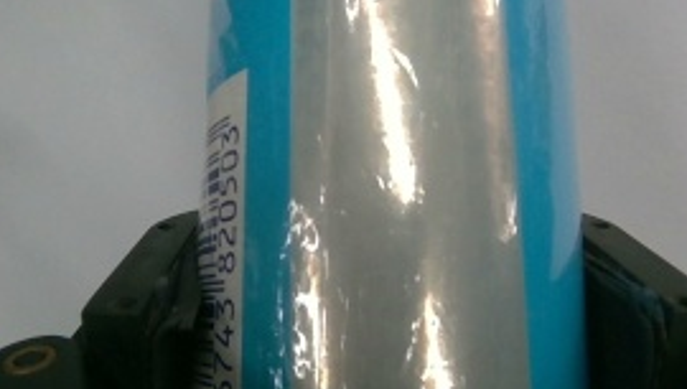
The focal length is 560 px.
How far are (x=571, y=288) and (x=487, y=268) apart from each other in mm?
14

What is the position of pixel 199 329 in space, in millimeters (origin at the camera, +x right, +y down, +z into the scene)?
(-20, 19, 75)

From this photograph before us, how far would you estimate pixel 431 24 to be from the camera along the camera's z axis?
0.232ft

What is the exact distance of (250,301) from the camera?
0.225 feet

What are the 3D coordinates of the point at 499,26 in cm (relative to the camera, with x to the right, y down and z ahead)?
(2.0, -2.2, 7.2)

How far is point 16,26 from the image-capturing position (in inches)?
7.75

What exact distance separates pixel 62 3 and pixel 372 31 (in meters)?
0.171

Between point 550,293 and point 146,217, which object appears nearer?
point 550,293

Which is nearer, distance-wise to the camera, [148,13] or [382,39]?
[382,39]

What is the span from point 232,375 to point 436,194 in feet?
0.112

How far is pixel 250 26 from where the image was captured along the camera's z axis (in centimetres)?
7.5

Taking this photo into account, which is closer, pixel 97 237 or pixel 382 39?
pixel 382 39

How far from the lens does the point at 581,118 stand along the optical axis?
7.01 inches

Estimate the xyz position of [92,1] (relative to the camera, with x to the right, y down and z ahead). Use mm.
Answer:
(-89, -69, 197)

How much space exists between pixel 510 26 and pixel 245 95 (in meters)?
0.036

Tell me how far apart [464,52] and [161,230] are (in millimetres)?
54

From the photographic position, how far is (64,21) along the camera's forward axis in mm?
196

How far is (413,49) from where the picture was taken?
70mm

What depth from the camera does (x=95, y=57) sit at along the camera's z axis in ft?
0.632

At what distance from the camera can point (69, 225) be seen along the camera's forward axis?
181mm
